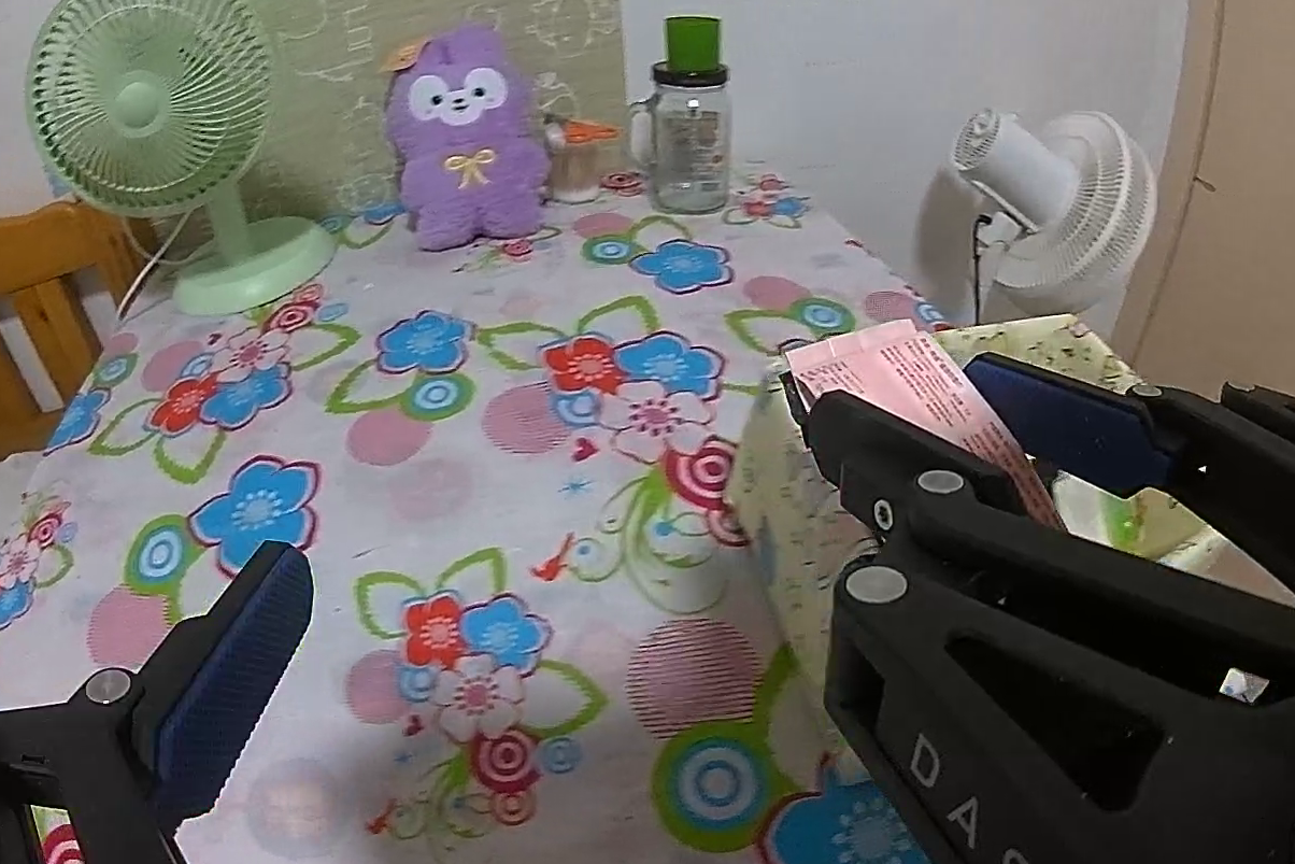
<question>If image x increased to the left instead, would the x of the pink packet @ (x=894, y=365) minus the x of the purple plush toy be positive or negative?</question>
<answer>negative</answer>
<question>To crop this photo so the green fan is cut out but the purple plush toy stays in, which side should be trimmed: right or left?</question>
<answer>left</answer>
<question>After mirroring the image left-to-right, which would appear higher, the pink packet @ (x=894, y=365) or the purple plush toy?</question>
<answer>the purple plush toy</answer>
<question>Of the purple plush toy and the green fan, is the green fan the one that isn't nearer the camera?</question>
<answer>no</answer>
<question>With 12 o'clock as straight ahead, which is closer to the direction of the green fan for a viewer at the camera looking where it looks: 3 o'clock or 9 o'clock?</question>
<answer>9 o'clock</answer>
